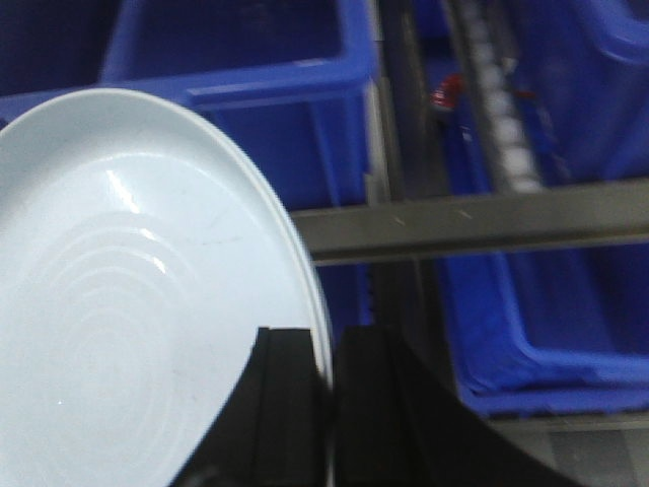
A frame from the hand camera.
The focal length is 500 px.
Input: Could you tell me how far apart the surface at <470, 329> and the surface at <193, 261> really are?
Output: 0.677 m
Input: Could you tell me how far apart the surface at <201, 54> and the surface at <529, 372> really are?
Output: 0.601 m
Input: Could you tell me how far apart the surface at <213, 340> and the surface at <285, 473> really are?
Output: 0.071 m
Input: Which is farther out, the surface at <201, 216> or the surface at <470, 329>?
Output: the surface at <470, 329>
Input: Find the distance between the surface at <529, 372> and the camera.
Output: 0.699 m
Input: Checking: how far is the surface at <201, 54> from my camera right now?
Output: 0.593 m
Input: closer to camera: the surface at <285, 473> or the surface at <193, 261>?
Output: the surface at <285, 473>
